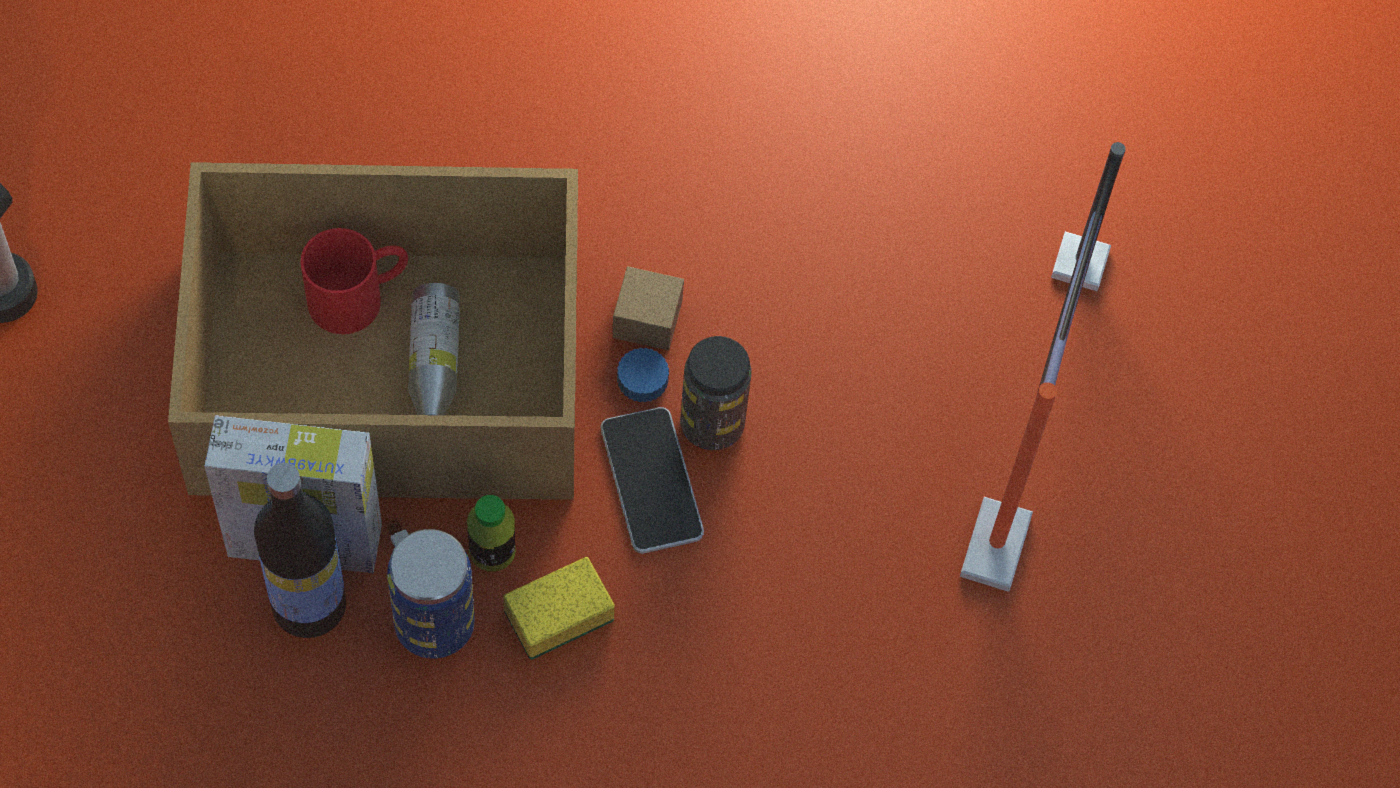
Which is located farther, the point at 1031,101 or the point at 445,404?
the point at 1031,101

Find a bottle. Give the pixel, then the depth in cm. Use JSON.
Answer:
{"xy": [299, 557], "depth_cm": 270.0}

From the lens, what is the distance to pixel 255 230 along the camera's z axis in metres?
3.024

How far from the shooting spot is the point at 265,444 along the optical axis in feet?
8.946

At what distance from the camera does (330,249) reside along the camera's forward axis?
3.011 metres

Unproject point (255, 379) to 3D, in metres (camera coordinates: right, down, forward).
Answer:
(-0.471, -0.015, 2.998)

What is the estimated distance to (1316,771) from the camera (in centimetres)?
285.2

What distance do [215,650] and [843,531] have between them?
65.7cm

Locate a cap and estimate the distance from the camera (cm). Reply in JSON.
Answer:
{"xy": [642, 375], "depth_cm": 300.1}

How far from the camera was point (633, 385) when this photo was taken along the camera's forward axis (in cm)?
299.5

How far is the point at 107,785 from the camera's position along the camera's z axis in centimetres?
279.0

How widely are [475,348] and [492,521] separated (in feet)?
0.886

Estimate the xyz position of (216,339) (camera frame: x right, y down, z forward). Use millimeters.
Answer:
(-516, -58, 3017)

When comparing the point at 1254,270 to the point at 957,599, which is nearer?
the point at 957,599

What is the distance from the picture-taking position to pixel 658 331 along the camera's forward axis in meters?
3.005

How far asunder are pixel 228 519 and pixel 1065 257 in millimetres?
954

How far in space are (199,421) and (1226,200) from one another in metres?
1.168

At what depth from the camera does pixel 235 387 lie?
299.2 centimetres

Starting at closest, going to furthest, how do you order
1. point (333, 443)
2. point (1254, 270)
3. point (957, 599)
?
point (333, 443) < point (957, 599) < point (1254, 270)
